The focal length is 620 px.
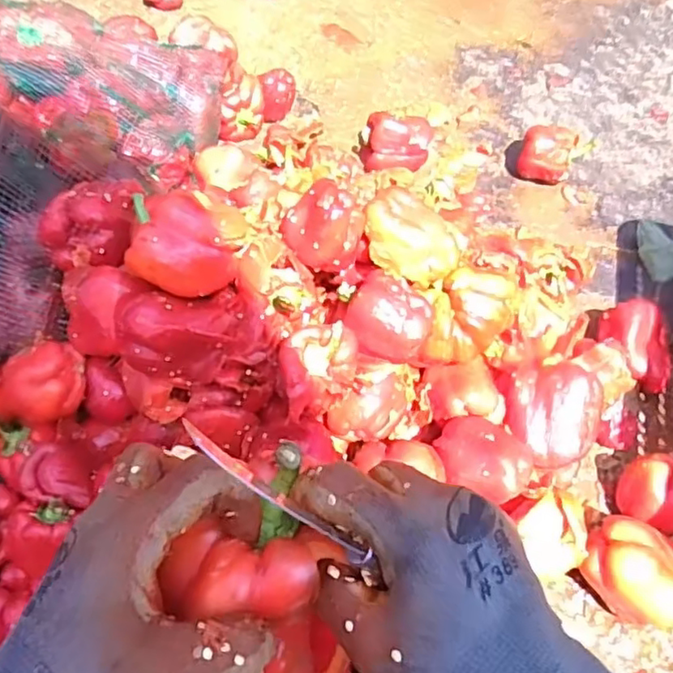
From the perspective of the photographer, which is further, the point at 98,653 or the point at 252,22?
the point at 252,22

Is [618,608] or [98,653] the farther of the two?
[618,608]

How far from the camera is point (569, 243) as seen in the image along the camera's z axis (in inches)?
37.16

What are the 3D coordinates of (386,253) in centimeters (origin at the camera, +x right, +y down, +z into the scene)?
(5.1, -8.5, 62.8)

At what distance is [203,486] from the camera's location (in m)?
0.253

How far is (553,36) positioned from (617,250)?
1.823 feet

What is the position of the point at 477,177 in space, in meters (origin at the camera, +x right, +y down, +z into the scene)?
(0.229, -0.258, 1.004)

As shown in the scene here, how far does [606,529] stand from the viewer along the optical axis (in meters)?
0.661

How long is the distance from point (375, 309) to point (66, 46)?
0.538 metres

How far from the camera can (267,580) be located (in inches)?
10.28

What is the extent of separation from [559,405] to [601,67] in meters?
0.838

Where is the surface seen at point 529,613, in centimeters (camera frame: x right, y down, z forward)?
(7.7, 11.0, 24.5)

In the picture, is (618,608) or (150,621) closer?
(150,621)

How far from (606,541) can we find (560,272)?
1.216 feet

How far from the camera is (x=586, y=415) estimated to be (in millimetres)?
660

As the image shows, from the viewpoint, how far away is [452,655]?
0.234 meters

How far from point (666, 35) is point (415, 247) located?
996 millimetres

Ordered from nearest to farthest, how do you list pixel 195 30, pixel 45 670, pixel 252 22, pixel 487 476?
pixel 45 670
pixel 487 476
pixel 195 30
pixel 252 22

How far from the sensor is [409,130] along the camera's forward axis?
0.957 meters

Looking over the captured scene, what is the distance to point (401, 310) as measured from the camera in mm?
579

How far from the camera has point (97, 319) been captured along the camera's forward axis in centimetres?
59.5

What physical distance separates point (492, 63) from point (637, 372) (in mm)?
695

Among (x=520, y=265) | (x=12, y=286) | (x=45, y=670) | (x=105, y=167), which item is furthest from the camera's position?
(x=520, y=265)
